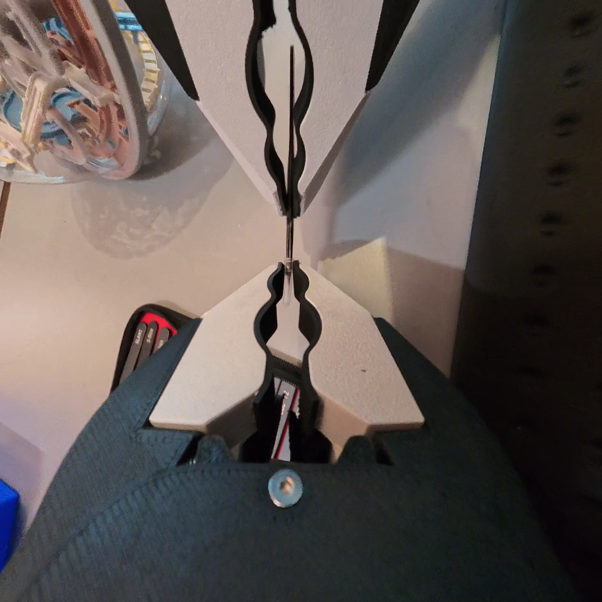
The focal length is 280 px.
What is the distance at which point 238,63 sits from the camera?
0.283 ft

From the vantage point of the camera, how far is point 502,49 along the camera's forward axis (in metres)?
0.15

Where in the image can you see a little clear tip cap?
[287,286]

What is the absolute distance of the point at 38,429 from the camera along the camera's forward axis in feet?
0.90

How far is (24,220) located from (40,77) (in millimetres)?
253

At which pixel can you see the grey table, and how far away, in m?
[63, 284], 0.276 m

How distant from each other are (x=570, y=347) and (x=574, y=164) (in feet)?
0.25

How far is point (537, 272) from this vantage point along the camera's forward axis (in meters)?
0.12

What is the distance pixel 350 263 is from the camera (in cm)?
17.3

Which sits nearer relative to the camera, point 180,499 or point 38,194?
point 180,499

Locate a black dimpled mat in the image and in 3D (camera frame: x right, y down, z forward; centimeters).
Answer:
(550,284), at (10.5, -0.7, 12.3)

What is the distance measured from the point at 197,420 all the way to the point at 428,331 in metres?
0.13

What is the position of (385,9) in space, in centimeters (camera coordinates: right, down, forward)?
(2.3, -8.1, 7.7)

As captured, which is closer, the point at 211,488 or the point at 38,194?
the point at 211,488

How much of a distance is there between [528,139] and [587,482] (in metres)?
0.14

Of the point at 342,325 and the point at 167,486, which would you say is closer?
the point at 167,486

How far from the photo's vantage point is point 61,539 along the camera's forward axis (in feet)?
0.15

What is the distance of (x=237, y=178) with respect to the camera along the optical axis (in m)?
0.21

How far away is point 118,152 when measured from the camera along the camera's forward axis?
191 mm

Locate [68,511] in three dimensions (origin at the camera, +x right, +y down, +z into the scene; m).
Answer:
(-0.041, 0.037, 0.049)
